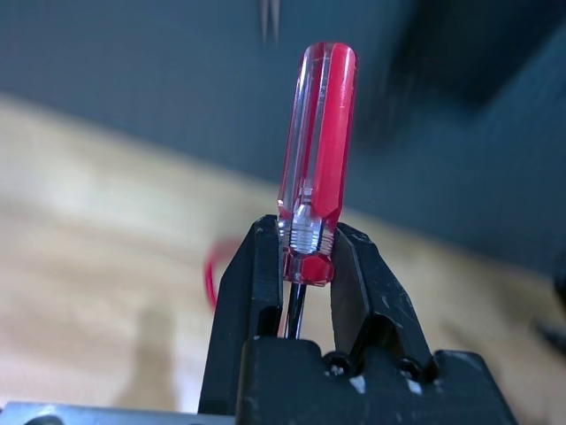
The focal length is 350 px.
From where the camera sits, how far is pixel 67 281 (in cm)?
24.8

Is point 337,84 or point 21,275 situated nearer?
point 337,84

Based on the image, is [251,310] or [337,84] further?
[337,84]

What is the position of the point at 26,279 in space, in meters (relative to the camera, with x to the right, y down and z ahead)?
(-0.176, 0.045, 0.240)

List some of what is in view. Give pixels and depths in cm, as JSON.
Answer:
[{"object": "slim red-handled screwdriver", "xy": [321, 142], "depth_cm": 11.6}]

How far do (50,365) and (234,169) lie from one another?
22.7cm

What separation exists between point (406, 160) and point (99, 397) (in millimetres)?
327

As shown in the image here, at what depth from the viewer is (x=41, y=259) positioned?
0.823 feet

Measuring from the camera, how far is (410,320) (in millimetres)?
80

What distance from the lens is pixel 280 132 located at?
1.108ft

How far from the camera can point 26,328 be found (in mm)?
222

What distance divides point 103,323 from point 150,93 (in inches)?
7.64

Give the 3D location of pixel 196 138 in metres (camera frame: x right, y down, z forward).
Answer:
(-0.083, -0.074, 0.341)

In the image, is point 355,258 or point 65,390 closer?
point 355,258

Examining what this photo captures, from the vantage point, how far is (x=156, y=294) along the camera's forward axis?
0.861 feet

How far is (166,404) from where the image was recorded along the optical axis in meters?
0.22

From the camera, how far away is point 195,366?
24.0 centimetres

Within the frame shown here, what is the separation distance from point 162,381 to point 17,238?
0.493ft
